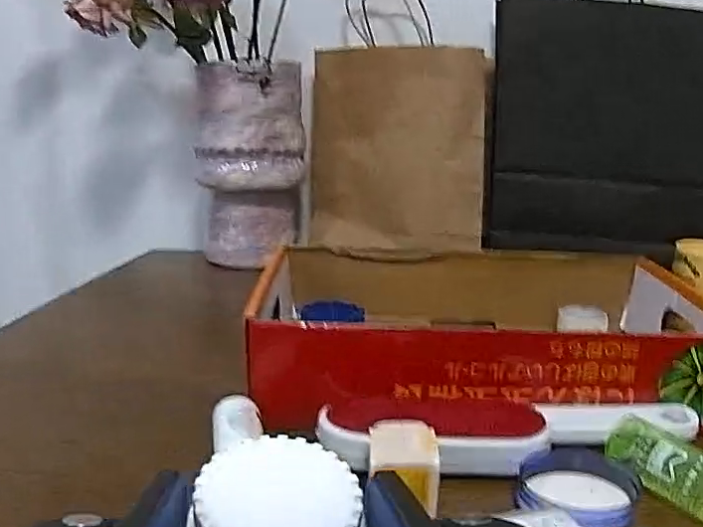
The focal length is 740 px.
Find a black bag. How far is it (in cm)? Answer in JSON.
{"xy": [607, 93], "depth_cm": 70.4}
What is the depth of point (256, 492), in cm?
13.7
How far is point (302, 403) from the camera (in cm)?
44.0
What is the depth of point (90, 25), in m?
0.726
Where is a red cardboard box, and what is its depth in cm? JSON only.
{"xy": [419, 340], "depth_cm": 42.1}
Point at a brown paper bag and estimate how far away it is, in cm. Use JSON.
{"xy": [396, 116], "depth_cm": 81.9}
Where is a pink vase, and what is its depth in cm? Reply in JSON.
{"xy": [247, 102], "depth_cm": 79.6}
